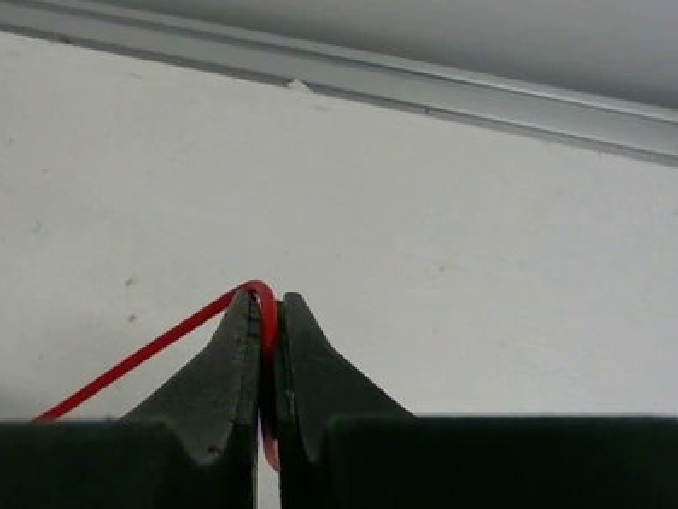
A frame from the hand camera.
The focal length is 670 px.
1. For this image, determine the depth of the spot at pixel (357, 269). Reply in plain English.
477 millimetres or so.
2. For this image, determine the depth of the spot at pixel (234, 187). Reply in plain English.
498 millimetres or so.
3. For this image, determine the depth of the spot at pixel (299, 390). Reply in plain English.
90 millimetres or so.
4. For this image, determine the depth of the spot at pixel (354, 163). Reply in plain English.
502 millimetres or so.
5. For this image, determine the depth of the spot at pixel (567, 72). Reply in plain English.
535 millimetres or so.
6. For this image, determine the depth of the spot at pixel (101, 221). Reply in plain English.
491 millimetres or so.
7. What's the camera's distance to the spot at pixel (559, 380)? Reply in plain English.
That's 453 millimetres.
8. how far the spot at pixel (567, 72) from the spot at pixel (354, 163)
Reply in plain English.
That's roughly 187 millimetres.
